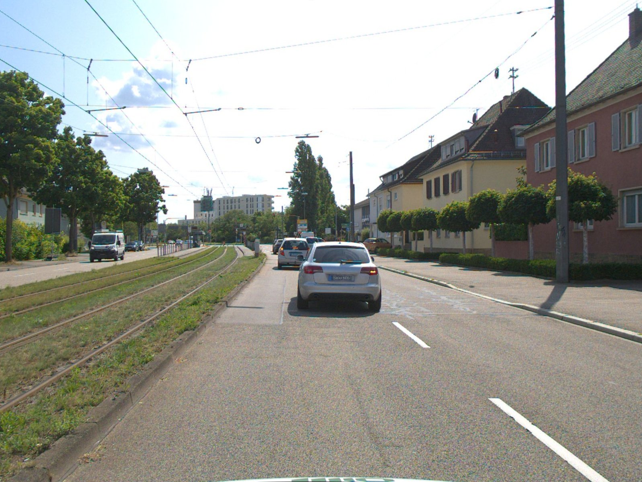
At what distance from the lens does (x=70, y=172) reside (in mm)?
63895

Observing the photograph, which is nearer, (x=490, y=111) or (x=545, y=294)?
(x=545, y=294)

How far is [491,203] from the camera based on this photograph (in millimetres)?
32657

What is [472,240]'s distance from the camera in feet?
148

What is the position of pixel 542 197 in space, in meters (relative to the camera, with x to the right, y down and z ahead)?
(9.46, -1.76, 27.84)

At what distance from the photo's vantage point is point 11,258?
42.3 metres

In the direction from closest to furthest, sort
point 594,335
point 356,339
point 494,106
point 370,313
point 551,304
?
point 356,339, point 594,335, point 370,313, point 551,304, point 494,106

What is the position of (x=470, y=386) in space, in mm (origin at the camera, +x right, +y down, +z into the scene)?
(1601, 1487, 6987)

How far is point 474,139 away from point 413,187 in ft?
57.8

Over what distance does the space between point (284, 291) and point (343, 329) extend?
26.6ft

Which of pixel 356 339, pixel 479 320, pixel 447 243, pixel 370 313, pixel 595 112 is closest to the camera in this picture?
pixel 356 339

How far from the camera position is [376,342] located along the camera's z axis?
9.83 metres

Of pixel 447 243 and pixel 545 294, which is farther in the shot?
pixel 447 243

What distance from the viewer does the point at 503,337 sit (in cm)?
1052

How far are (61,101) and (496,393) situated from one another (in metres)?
42.6

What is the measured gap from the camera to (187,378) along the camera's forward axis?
23.3 ft

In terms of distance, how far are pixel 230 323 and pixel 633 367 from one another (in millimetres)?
6593

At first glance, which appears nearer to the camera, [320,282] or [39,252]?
[320,282]

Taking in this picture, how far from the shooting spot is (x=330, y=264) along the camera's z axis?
13182 millimetres

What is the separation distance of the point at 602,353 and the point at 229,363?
5169 mm

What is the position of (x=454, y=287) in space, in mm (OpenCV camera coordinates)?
(4410, 1462, 21601)

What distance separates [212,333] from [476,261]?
24.1 metres

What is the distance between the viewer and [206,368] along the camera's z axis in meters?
7.64
